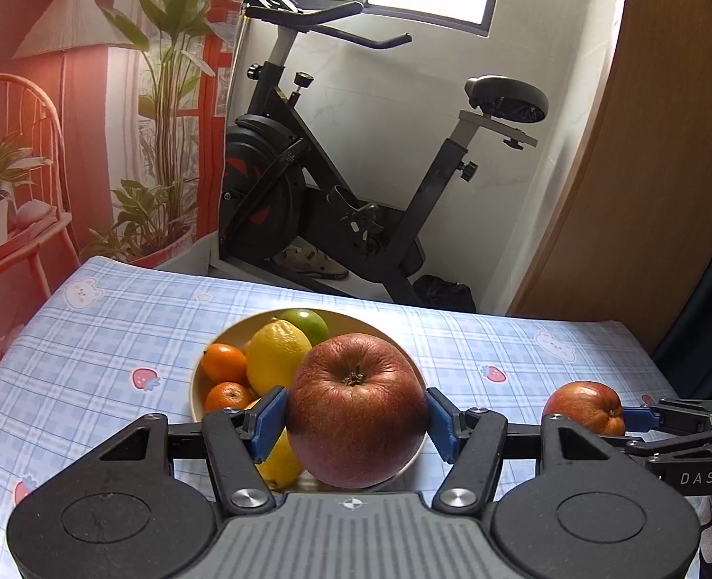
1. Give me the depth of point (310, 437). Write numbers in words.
Twelve centimetres
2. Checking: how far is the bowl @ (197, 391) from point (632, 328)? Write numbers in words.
Sixty-nine centimetres
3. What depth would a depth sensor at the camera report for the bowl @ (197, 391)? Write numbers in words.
Twenty-four centimetres
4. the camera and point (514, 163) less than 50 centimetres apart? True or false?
False
